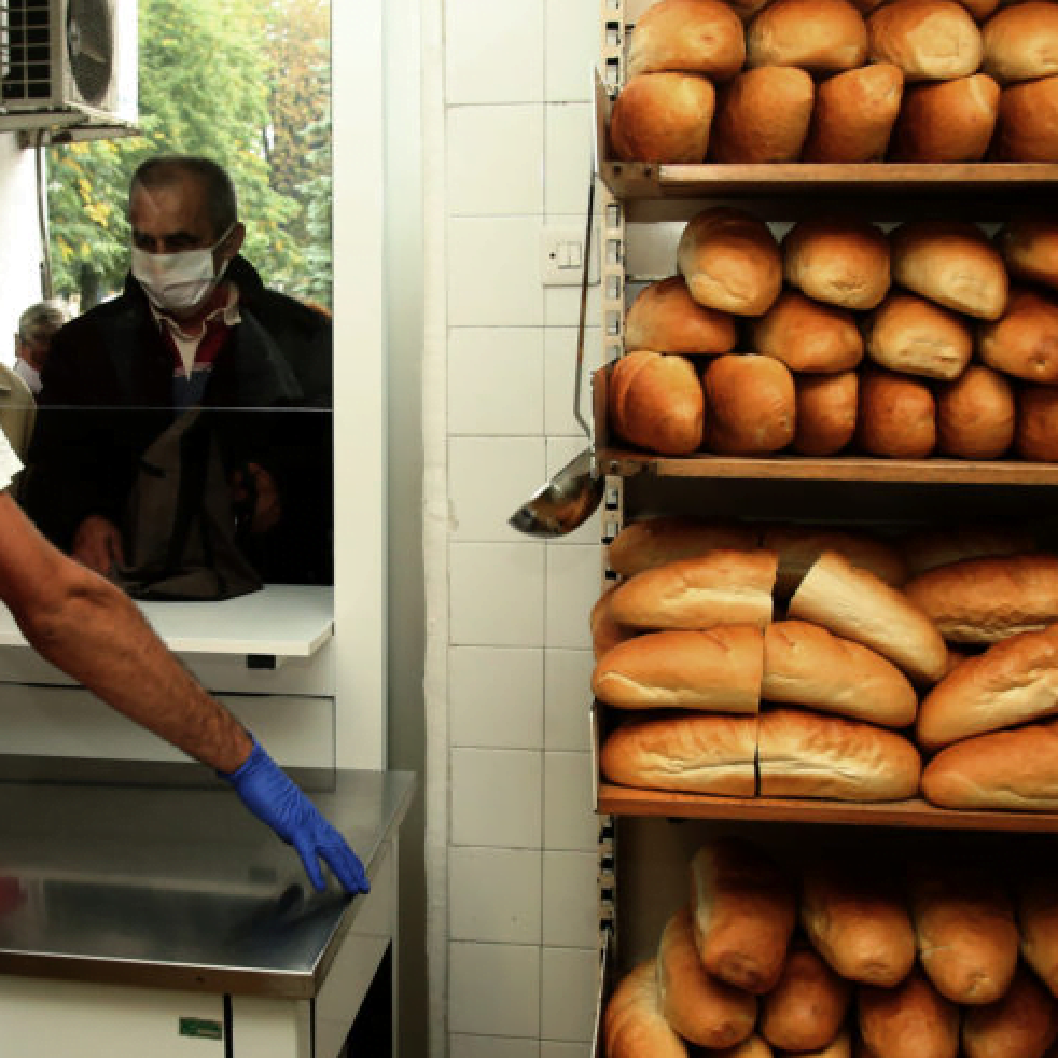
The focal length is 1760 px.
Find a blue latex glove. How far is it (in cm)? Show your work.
Pixel: (296, 819)
Opposite edges: (244, 763), (363, 891)
Apparent size = sqrt((363 - 244)**2 + (891 - 763)**2) = 175 px
Actual size ~ 20.3 cm
Depth = focal length * actual size / apparent size = 1760 * 20.3 / 175 = 204.2 cm
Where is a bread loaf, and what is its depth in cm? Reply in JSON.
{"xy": [1003, 688], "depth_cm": 205.0}
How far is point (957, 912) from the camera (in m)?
2.141
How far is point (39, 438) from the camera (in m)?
2.589
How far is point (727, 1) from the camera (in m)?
2.122
